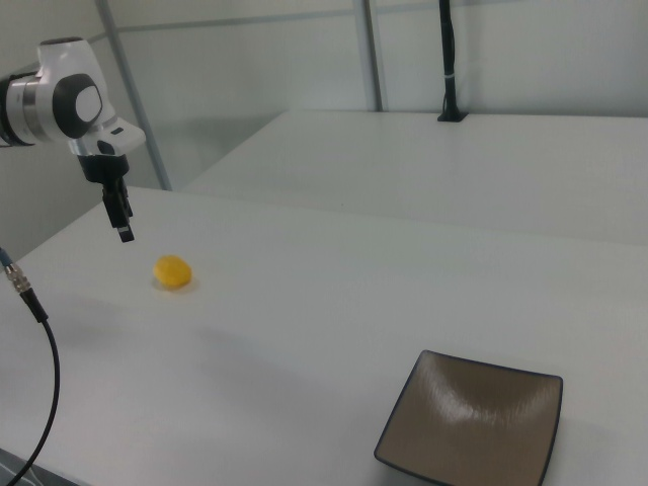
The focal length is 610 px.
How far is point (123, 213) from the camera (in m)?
1.052
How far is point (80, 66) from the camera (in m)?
0.939
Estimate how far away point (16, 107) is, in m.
0.881
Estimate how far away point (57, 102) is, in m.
0.876
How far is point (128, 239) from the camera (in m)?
1.099
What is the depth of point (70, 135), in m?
0.907
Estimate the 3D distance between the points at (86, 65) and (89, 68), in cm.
0.7
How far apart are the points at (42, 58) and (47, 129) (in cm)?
11.9
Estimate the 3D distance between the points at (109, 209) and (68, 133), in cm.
17.6
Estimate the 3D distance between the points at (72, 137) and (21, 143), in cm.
8.0
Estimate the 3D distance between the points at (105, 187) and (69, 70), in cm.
21.4
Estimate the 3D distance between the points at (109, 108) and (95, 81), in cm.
5.5
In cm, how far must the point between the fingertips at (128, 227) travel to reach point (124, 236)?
5.8
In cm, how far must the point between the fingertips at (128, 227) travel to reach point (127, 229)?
6.3
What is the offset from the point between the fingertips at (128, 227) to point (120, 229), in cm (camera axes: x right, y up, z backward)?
0.8, -0.5, 6.4
